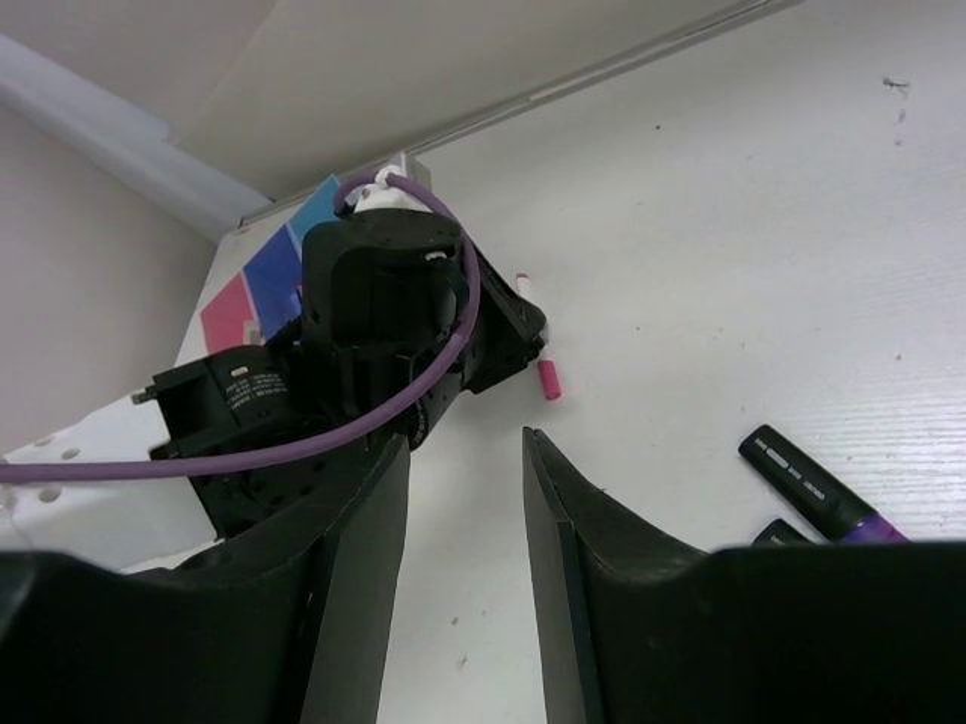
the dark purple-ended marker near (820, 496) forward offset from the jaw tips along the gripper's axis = 6.5 centimeters
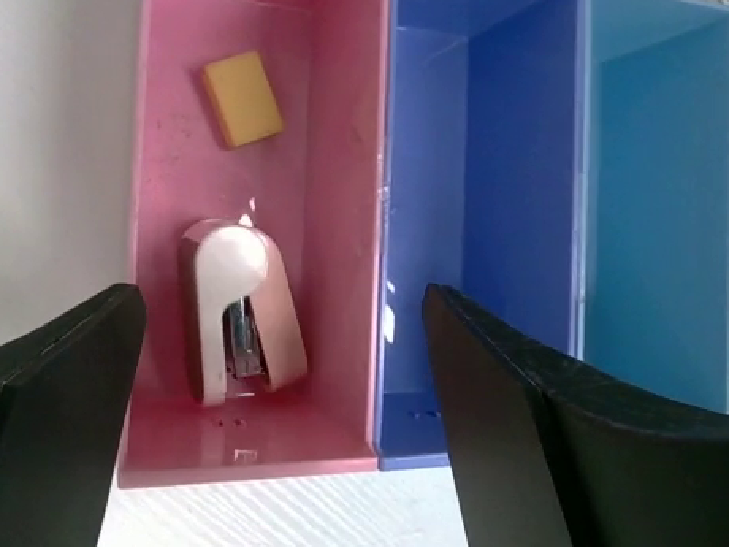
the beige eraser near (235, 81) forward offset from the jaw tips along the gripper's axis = 10.8 centimeters
